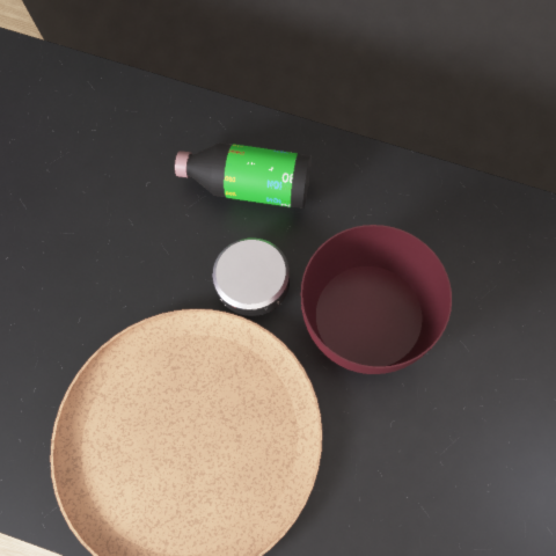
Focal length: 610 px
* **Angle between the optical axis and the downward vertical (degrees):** 21 deg
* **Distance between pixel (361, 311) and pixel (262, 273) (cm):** 12.1 centimetres
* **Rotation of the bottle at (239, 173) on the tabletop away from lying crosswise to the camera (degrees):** 10 deg
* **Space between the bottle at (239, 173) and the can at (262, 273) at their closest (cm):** 4.9 centimetres
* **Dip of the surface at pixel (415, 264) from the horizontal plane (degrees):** 77 deg
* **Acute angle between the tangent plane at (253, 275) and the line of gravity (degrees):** 90 deg
